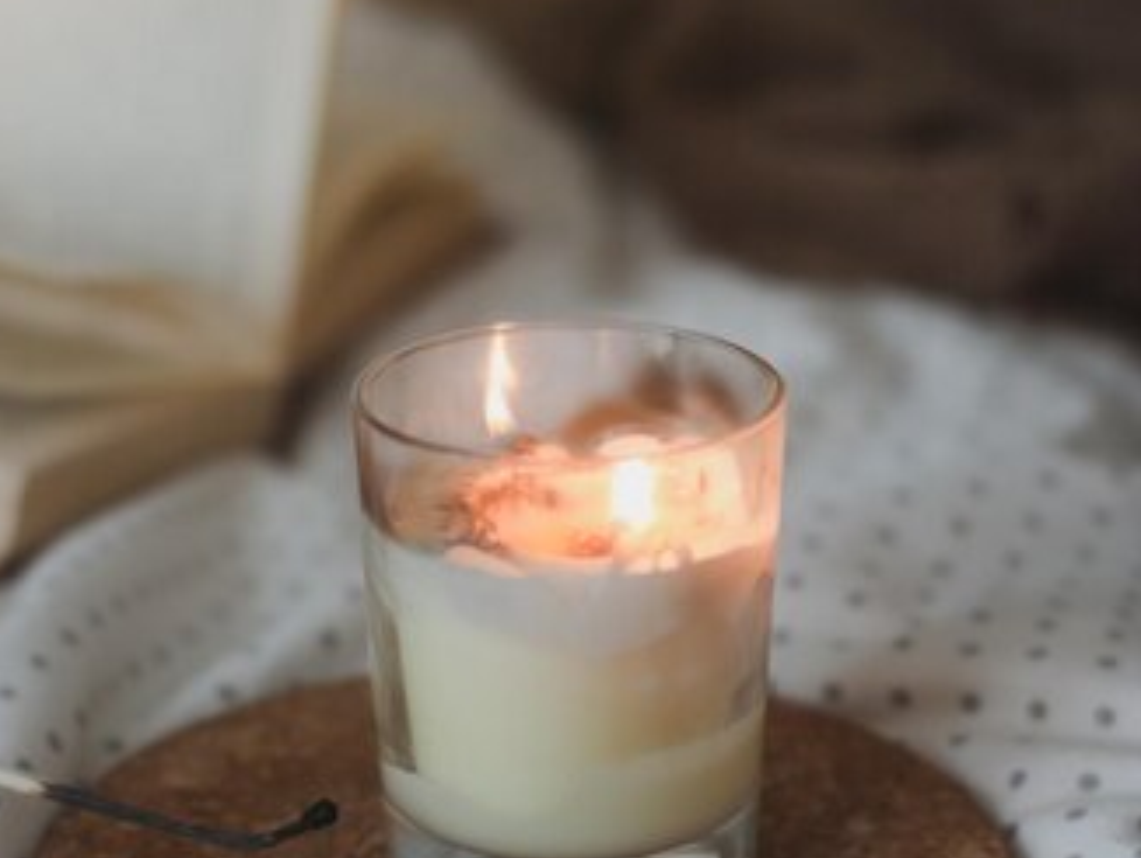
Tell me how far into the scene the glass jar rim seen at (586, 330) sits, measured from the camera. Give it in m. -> 0.699
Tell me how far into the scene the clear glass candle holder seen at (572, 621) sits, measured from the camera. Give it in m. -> 0.638
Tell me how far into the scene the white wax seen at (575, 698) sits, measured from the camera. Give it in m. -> 0.644
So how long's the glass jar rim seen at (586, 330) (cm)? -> 7.5
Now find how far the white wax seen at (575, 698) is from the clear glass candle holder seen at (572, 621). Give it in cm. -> 1.5
